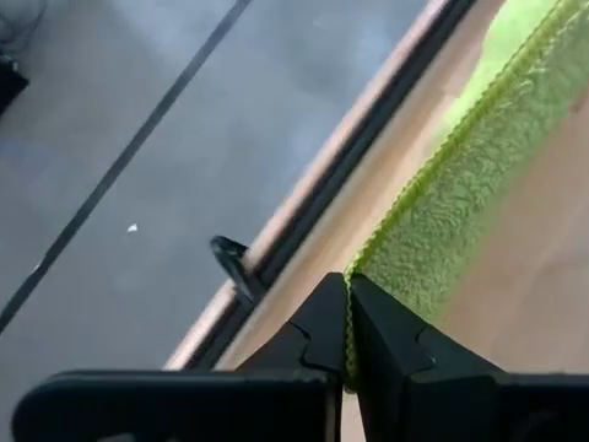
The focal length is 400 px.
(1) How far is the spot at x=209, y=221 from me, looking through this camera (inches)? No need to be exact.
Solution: 58 inches
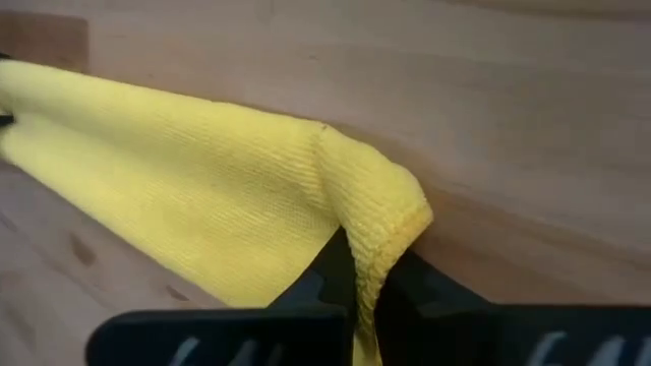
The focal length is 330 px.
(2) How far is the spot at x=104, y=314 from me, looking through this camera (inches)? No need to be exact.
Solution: 9 inches
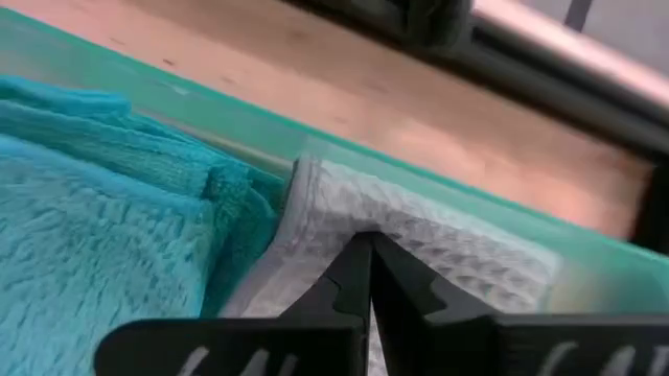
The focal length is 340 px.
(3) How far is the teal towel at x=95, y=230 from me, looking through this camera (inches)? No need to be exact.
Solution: 4 inches
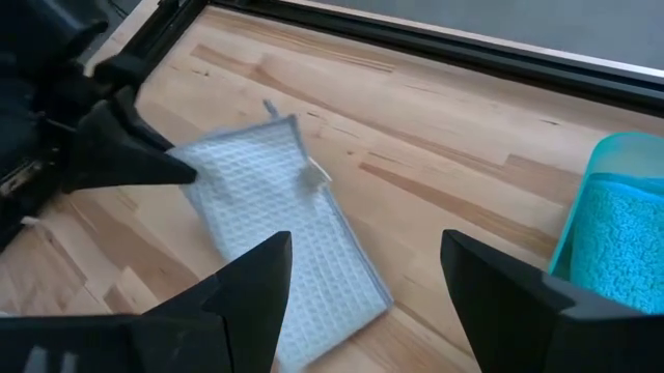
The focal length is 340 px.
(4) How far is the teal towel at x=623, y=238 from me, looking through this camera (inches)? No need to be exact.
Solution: 8 inches
